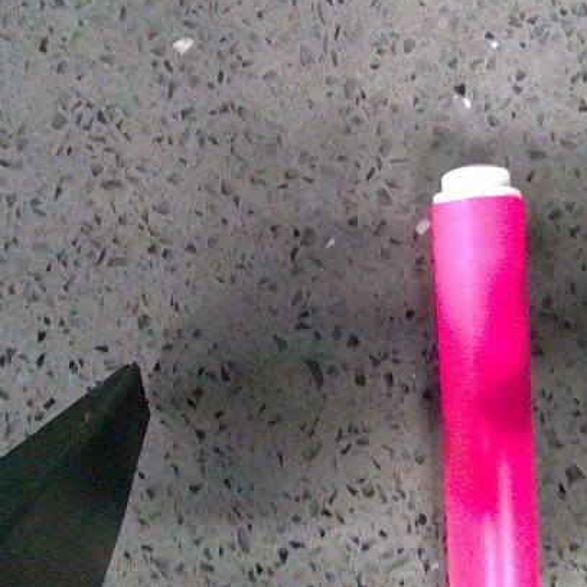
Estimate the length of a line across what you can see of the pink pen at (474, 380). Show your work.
True size ≈ 1.4 cm
Edges: (440, 382), (530, 378)
Size in pixels = sqrt((530 - 440)^2 + (382 - 378)^2) = 90 px
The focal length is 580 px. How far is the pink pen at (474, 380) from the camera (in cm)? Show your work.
Distance from the camera = focal length * true size / size in pixels = 580 * 1.4 / 90 = 9.0 cm
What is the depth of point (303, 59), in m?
0.106
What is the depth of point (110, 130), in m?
0.107
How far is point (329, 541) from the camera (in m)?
0.103
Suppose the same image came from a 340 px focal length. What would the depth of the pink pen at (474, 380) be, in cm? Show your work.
Distance from the camera = focal length * true size / size in pixels = 340 * 1.4 / 90 = 5.3 cm
